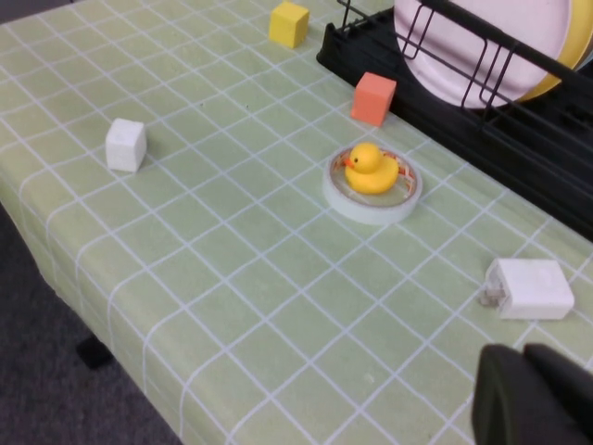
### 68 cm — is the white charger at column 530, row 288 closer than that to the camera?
Yes.

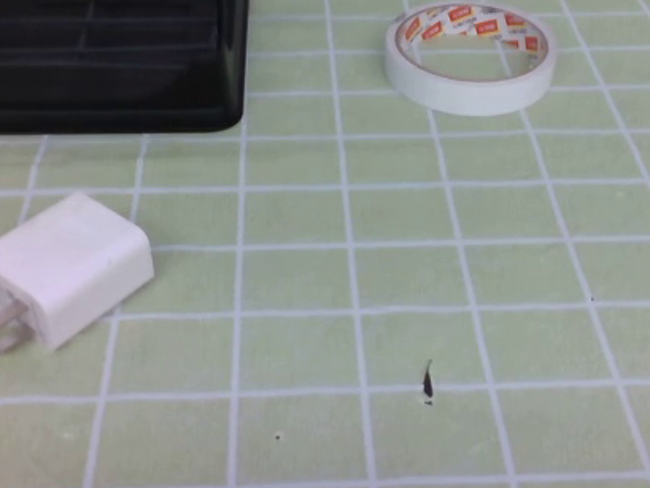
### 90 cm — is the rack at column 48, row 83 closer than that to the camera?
Yes.

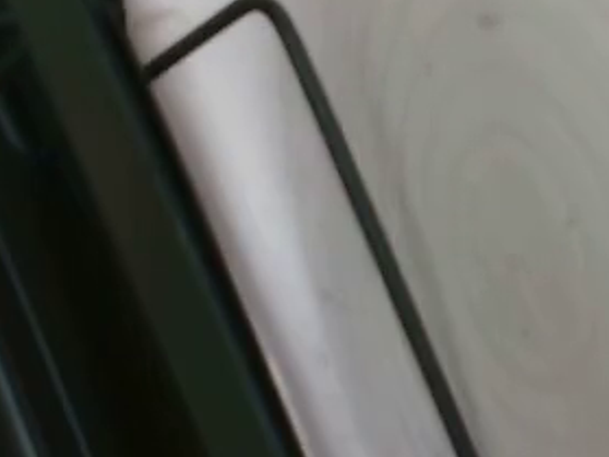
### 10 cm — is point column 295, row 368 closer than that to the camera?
No.

